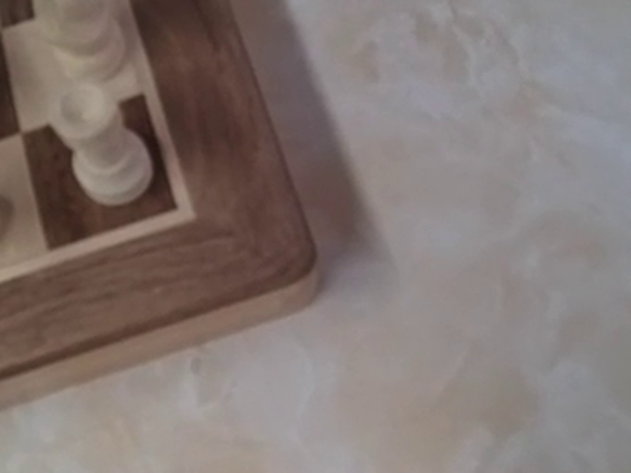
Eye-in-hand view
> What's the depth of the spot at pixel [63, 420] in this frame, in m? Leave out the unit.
0.201
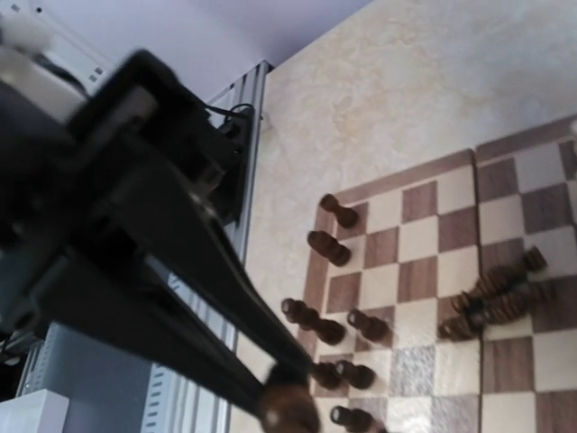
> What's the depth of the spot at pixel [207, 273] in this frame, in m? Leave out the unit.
0.128
